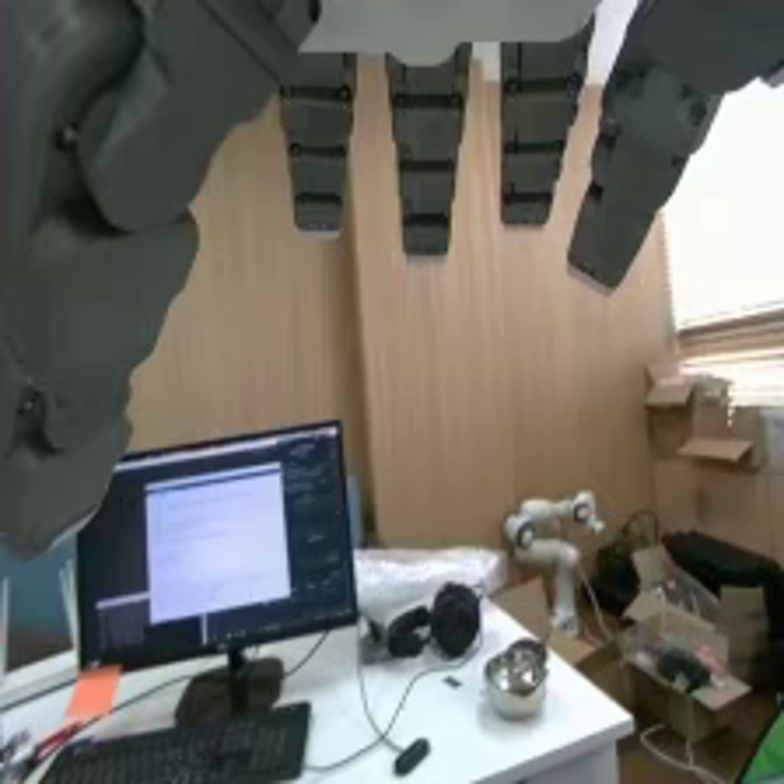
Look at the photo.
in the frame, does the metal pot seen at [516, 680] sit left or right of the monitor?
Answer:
Right.
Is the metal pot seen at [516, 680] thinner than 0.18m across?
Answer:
Yes.
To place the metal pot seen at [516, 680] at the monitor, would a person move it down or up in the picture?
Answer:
Up.
